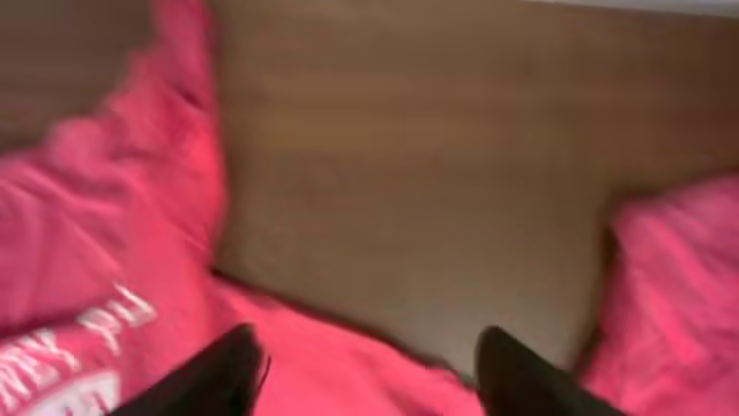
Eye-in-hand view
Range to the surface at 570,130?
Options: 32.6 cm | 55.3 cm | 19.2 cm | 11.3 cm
32.6 cm
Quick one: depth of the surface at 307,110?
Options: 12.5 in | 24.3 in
12.5 in
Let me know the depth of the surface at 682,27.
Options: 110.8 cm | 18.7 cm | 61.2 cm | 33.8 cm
33.8 cm
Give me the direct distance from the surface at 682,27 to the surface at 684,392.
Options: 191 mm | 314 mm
314 mm
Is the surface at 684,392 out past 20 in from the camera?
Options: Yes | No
No
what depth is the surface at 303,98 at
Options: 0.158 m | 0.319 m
0.319 m
